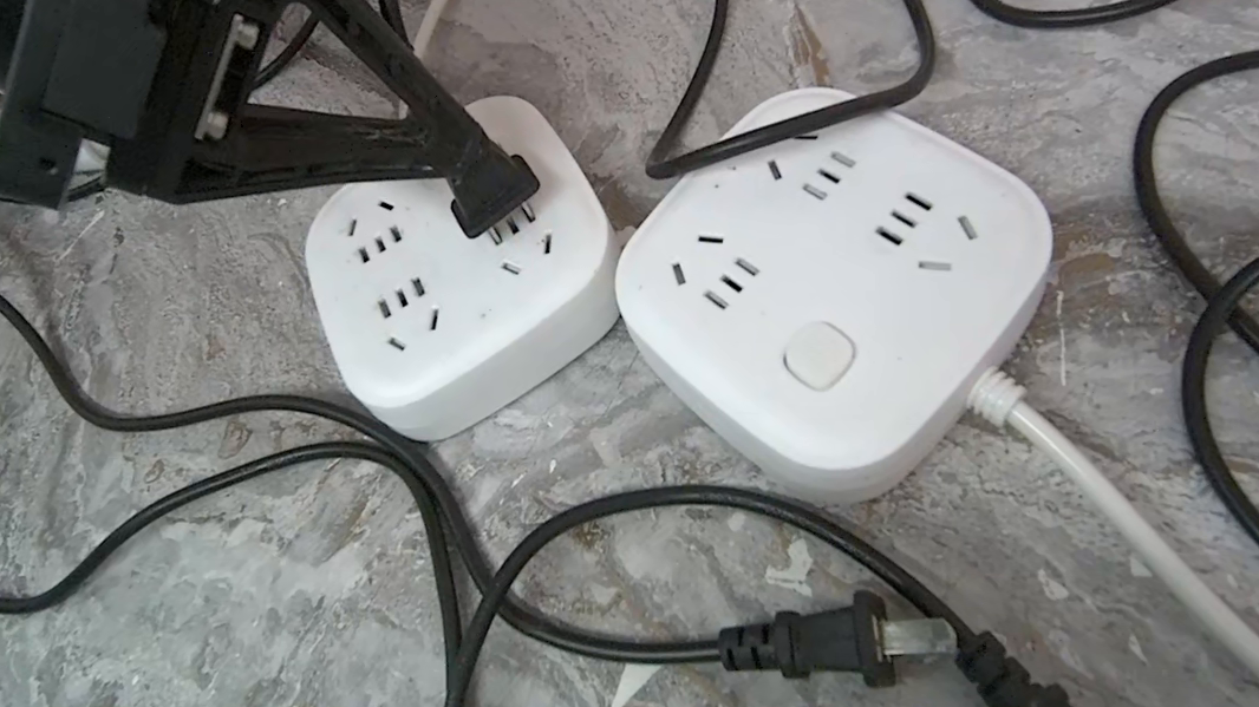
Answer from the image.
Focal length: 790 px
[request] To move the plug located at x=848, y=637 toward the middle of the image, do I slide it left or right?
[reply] left
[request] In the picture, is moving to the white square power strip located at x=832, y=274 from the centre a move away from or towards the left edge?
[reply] away from
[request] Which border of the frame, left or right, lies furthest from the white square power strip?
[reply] left
